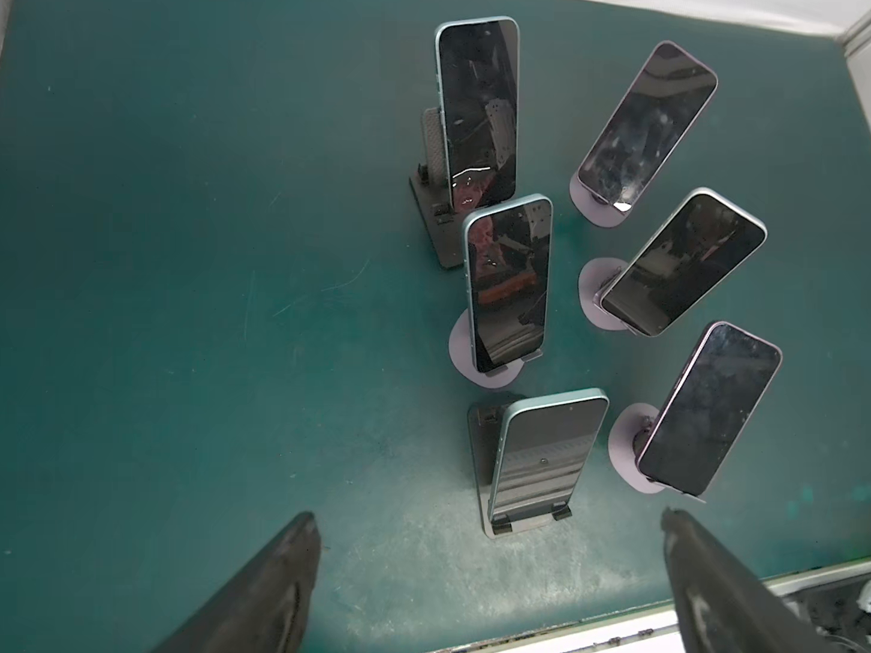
Q1. Which side should I shove the phone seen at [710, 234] from, left or right, so it slides out of the frame across the closer side edge?
A1. Left.

Q2. Suppose a fan blew on the phone from the side that faces away from the centre of the picture. Which way would it get pushed, right or left?
A2. Left.

